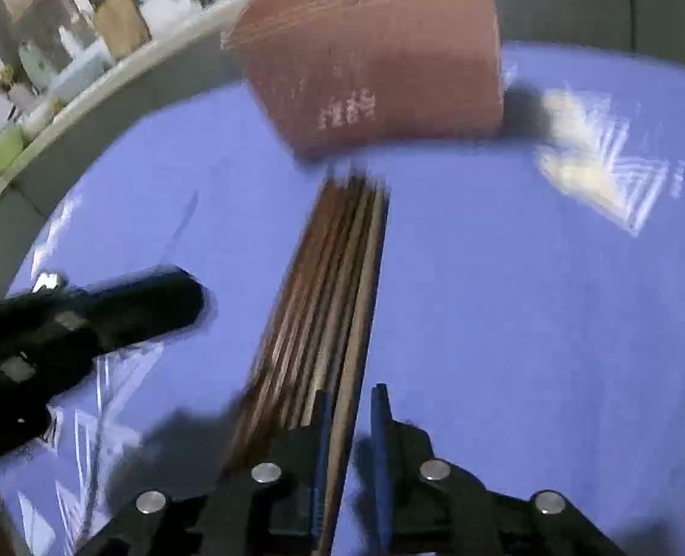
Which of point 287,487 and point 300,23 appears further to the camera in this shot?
point 300,23

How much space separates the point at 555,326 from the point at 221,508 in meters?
0.14

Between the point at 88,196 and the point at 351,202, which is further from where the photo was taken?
the point at 88,196

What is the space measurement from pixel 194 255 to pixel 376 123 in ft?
0.49

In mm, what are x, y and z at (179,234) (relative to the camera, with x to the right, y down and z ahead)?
(-126, -35, 269)

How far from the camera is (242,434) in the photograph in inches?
6.14

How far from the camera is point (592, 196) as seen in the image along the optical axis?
0.543ft

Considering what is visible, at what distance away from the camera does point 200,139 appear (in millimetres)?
372

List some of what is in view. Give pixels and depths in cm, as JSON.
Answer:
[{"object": "pink perforated basket", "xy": [376, 52], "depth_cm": 18.0}, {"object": "blue tablecloth", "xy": [558, 350], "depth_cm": 13.0}, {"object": "kitchen counter", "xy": [85, 109], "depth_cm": 74.8}]

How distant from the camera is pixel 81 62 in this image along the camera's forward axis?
3.457ft

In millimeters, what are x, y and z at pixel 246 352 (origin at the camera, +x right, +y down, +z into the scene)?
(-49, 37, 183)

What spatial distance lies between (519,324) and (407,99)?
0.14 m

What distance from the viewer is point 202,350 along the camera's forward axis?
195mm

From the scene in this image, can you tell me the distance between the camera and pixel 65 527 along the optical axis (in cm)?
16.0

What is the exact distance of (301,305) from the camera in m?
0.18

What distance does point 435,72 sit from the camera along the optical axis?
7.19 inches

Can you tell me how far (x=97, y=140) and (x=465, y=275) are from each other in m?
1.07
